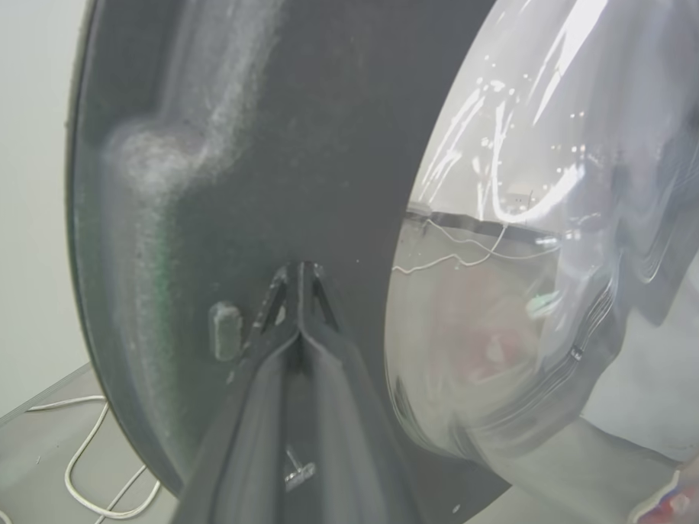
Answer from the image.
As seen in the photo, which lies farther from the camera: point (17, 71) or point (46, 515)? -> point (46, 515)
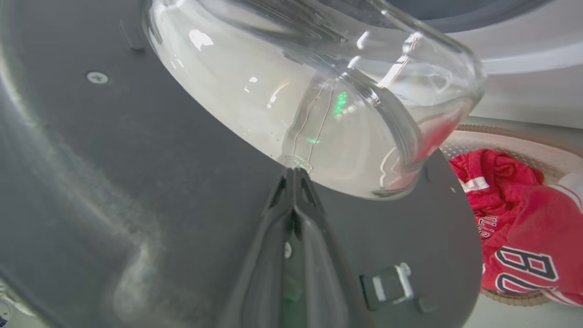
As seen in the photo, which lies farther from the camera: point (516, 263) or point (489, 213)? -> point (489, 213)
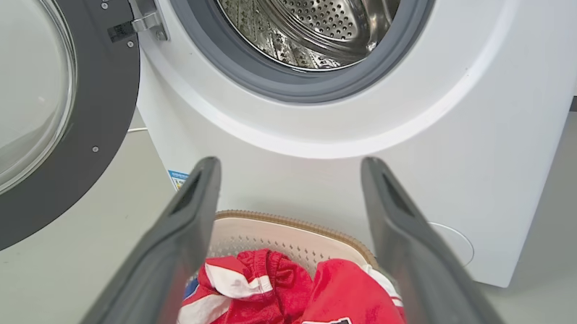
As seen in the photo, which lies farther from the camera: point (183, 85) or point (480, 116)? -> point (183, 85)
